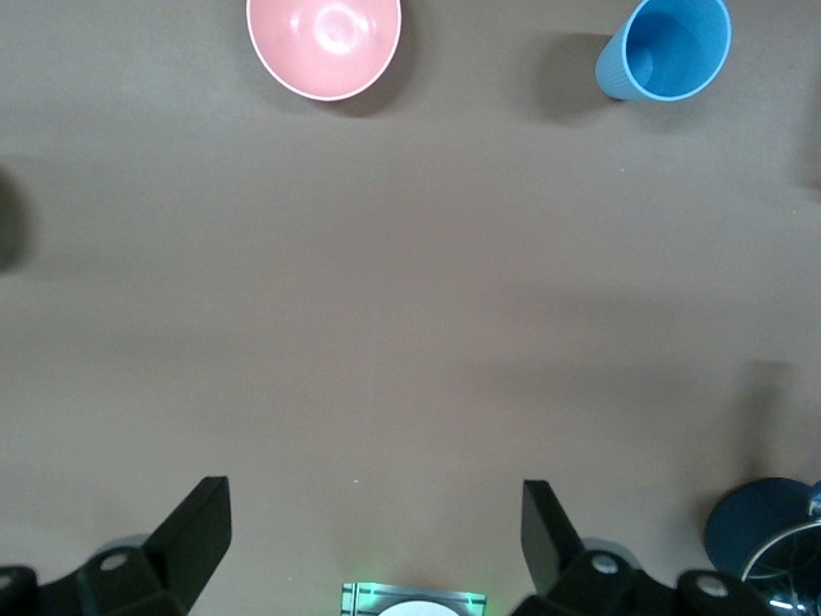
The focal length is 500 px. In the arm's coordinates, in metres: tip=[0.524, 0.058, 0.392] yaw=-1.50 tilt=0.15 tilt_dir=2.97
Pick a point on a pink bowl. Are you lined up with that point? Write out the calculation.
Pink bowl: at (326, 48)
Spot straight below the gripper: (412, 273)
Gap right in the image ≈ -0.078 m
Gap up in the image ≈ 0.222 m
Image right, in the arm's axes = (cos(yaw), sin(yaw)) = (cos(-1.50), sin(-1.50)) = (0.071, -0.997)
Image up, in the arm's axes = (-sin(yaw), cos(yaw)) = (0.997, 0.071)
Move = gap right × image right + gap up × image up = -0.078 × (0.071, -0.997) + 0.222 × (0.997, 0.071) = (0.216, 0.094) m
Target = tip + move = (0.524, 0.058) + (0.216, 0.094) = (0.740, 0.152) m
Distance to move = √(0.216² + 0.094²) = 0.236 m
Lined up (within 0.02 m)? 0.236 ≥ 0.02, so no
